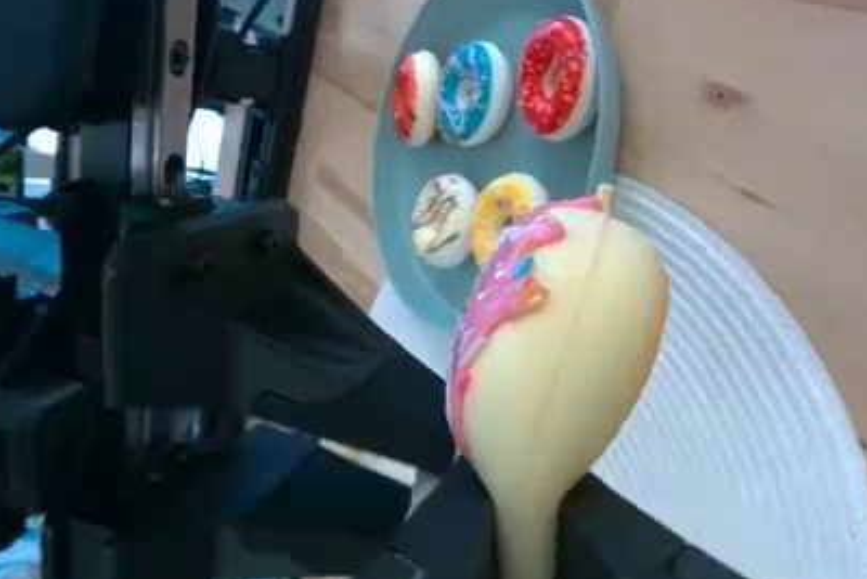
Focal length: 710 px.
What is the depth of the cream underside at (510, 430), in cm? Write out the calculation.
Actual size ~ 1.8 cm
Endpoints: (465, 415), (592, 459)
Apparent size = sqrt((592 - 465)**2 + (459 - 415)**2) = 134 px
Distance from the camera = focal length * actual size / apparent size = 710 * 1.8 / 134 = 9.5 cm
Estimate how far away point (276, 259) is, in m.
0.151
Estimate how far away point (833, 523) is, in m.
0.230
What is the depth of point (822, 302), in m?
0.231
